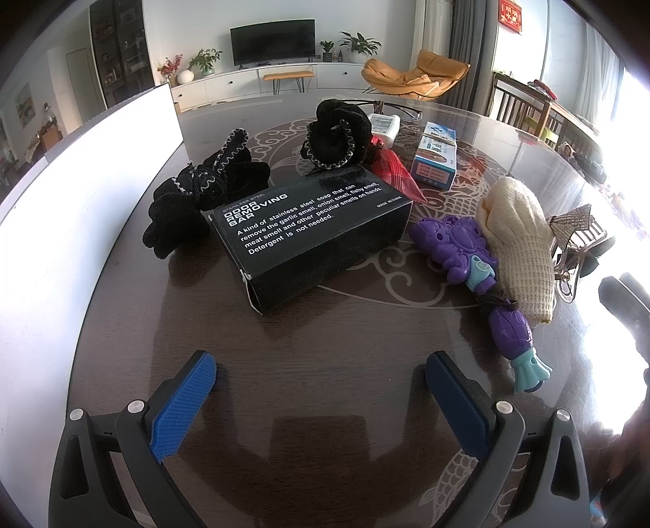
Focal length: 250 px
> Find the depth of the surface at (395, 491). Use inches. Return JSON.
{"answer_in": 3.1}
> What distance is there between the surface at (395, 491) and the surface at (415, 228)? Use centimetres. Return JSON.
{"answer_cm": 14.6}
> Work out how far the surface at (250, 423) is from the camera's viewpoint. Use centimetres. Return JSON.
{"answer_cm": 9.9}
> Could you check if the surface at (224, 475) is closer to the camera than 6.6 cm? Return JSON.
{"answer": false}
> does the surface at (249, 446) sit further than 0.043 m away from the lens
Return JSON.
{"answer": true}
